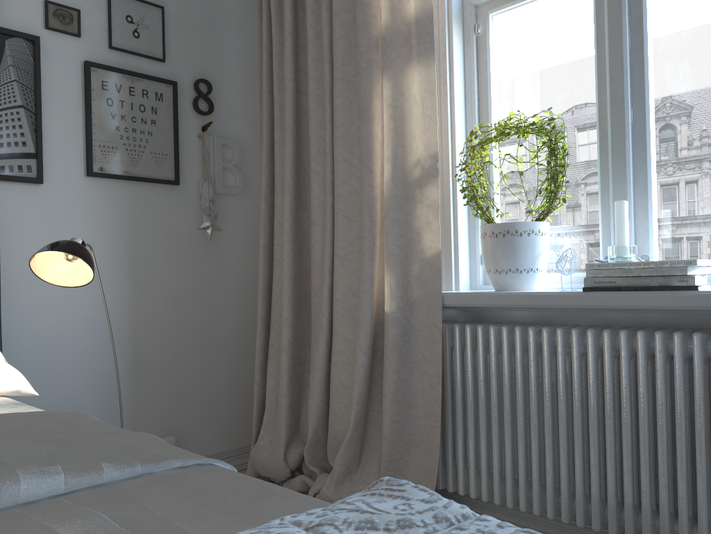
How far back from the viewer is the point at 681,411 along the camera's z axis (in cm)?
150

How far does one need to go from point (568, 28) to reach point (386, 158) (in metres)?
0.71

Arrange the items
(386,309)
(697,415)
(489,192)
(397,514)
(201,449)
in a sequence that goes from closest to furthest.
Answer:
(397,514)
(697,415)
(386,309)
(489,192)
(201,449)

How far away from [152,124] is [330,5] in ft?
2.69

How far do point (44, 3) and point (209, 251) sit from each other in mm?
1061

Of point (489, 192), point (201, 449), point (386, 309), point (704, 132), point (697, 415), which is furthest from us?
point (201, 449)

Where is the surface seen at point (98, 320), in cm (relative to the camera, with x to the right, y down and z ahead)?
(-94, 15, 225)

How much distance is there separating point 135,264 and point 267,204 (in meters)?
0.55

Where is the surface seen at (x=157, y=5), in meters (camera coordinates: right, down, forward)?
(-0.78, -1.07, 2.43)

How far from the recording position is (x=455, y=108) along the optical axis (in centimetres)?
213

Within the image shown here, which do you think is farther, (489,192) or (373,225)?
(489,192)

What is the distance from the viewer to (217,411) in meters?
2.60

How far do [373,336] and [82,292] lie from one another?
3.48 ft

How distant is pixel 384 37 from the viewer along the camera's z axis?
6.53 ft

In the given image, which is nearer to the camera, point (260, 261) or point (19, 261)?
point (19, 261)

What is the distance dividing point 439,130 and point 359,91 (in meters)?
0.31

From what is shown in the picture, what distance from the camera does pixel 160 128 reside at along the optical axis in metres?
2.43

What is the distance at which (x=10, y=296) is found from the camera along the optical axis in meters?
2.04

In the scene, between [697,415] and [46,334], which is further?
[46,334]

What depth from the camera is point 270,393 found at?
2310mm

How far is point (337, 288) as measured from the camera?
213cm

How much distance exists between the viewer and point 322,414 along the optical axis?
7.15ft

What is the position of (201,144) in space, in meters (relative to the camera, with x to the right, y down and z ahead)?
(-0.64, -0.55, 2.55)
